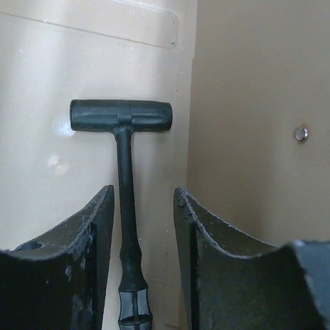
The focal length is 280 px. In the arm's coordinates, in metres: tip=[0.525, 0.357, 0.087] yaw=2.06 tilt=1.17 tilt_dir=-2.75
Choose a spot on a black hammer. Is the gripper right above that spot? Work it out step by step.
Black hammer: at (121, 118)
Going straight down, the gripper lands at: (129, 203)
Offset right in the image ≈ -0.007 m
Offset up in the image ≈ 0.058 m
Image right, in the arm's axes = (cos(yaw), sin(yaw)) = (cos(2.06), sin(2.06)) = (-0.470, 0.883)
Image up, in the arm's axes = (-sin(yaw), cos(yaw)) = (-0.883, -0.470)
Move = offset right × image right + offset up × image up = -0.007 × (-0.470, 0.883) + 0.058 × (-0.883, -0.470) = (-0.048, -0.033) m
Goal = tip + move = (0.525, 0.357) + (-0.048, -0.033) = (0.477, 0.324) m
Distance to move = √((-0.048)² + (-0.033)²) = 0.058 m
Lined up (within 0.02 m)? 0.058 ≥ 0.02, so no
